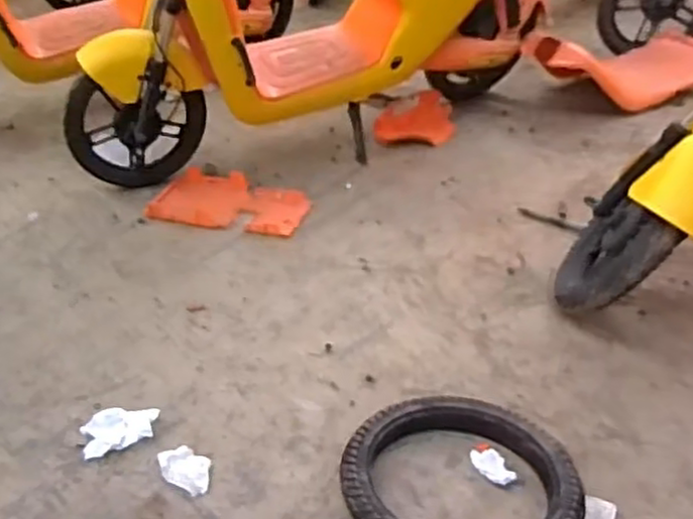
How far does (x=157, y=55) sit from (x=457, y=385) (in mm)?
1014

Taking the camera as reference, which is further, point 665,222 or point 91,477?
point 665,222

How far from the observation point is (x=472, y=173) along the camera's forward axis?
2.028m

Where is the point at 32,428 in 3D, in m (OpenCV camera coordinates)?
(-0.554, 0.296, 1.154)

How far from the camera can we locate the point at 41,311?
149.1 centimetres

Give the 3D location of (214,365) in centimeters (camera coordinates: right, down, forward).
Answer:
(-25.9, 20.6, 134.4)

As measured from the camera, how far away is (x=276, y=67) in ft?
6.440

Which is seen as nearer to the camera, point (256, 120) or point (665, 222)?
point (665, 222)

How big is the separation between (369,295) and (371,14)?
81.3 centimetres

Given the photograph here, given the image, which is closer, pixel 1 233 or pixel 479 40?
pixel 1 233

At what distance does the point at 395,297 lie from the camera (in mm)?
1559

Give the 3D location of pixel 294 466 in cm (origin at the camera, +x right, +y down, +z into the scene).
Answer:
(-8.8, 34.6, 114.9)

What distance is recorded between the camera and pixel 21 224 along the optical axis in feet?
5.437

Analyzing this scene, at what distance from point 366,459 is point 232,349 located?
39.6 centimetres

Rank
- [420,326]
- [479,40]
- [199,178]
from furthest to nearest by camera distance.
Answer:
[479,40]
[199,178]
[420,326]

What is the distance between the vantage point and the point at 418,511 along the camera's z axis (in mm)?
1096

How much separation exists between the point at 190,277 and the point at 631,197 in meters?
0.878

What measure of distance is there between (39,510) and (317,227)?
98.1cm

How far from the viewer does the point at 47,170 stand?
1984 millimetres

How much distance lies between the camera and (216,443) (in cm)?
118.4

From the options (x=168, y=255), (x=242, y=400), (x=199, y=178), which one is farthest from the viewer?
(x=199, y=178)

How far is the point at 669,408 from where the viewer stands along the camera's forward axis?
4.318ft

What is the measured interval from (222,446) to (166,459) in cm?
10.5
